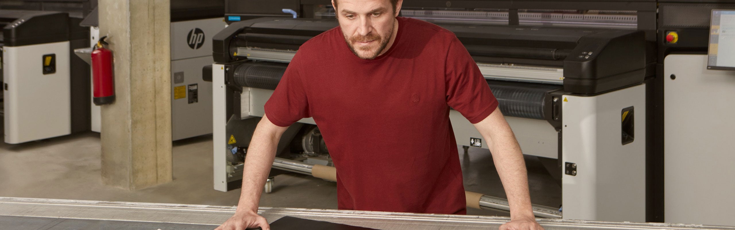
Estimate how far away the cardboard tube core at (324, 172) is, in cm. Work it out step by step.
Endpoints: (311, 170), (336, 174)
Real span ≈ 13.7 cm
Span in the image = √((336 − 311)² + (174 − 170)²) = 25 px
Focal length ≈ 720 px
Depth = focal length × real span ÷ span in the image = 720 × 13.7 ÷ 25 = 394.6 cm
